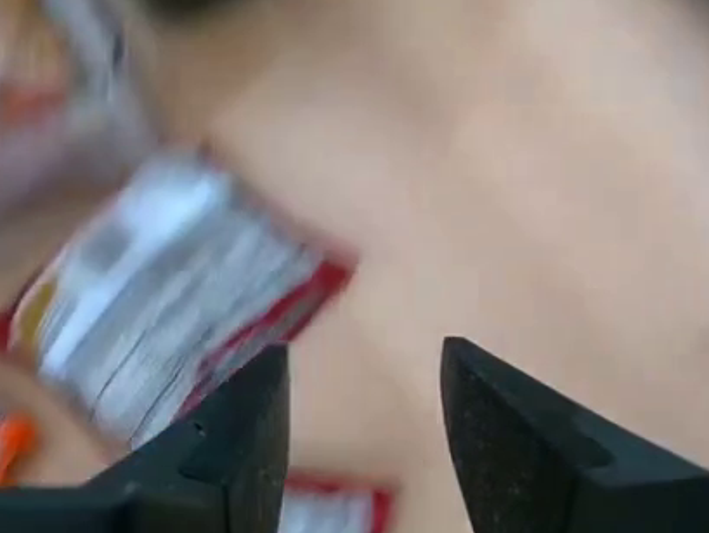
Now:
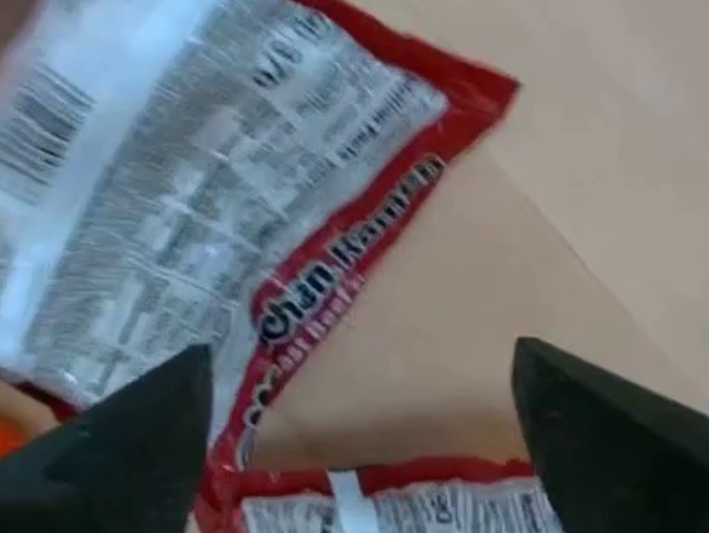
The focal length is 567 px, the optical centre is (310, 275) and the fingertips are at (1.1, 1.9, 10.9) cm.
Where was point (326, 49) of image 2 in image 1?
[261, 229]
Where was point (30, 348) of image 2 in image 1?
[67, 365]
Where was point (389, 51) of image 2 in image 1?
[293, 233]
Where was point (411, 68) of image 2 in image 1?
[303, 243]
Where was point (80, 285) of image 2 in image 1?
[104, 334]
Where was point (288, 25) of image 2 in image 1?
[244, 215]
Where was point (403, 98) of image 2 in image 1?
[296, 257]
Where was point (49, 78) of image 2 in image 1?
[120, 223]
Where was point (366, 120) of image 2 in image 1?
[275, 267]
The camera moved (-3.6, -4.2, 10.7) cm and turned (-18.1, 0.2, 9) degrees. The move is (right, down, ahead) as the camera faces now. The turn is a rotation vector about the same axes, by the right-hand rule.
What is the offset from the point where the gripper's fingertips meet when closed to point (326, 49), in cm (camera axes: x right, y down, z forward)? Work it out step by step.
Match in image 1: (261, 229)
Lens distortion: small
With the camera's turn undone = (261, 229) rotated by (18.1, -0.2, -9) degrees = (233, 48)
Parallax in x = 233 - 326 = -93 px
Pixels from centre = 233 - 310 = -77 px
Depth = (focal length × move right - pixels from centre × move ahead) / parallax = (567 × (-3.6) - (-77) × 10.7) / (-93) = (-2041.2 - (-823.9)) / (-93) = -1217.3 / (-93) = 13.1 cm
Right of the camera = (x - centre x) × depth / focal length = (326 - 310) × 13.1 / 567 = 0.4 cm
Down from the camera = (y - centre y) × depth / focal length = (49 - 275) × 13.1 / 567 = -5.2 cm
Offset = (right, down, depth) - fingertips = (0.4, -5.2, 13.1) - (1.1, 1.9, 10.9) = (-0.7, -7.1, 2.2) cm
Between the fingers? no
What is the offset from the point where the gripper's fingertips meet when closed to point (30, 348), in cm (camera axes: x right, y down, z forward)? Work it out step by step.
Match in image 1: (67, 365)
Lens distortion: small
With the camera's turn undone = (67, 365) rotated by (18.1, -0.2, -9) degrees = (70, 222)
Parallax in y = 222 - 348 = -126 px
Pixels from centre = 222 - 275 = -53 px
Depth = (focal length × move down - pixels from centre × move ahead) / parallax = (567 × (-4.2) - (-53) × 10.7) / (-126) = (-2381.4 - (-567.1)) / (-126) = -1814.3 / (-126) = 14.4 cm
Right of the camera = (x - centre x) × depth / focal length = (30 - 310) × 14.4 / 567 = -7.1 cm
Down from the camera = (y - centre y) × depth / focal length = (348 - 275) × 14.4 / 567 = 1.9 cm
Offset = (right, down, depth) - fingertips = (-7.1, 1.9, 14.4) - (1.1, 1.9, 10.9) = (-8.2, 0.0, 3.5) cm
Between the fingers? no
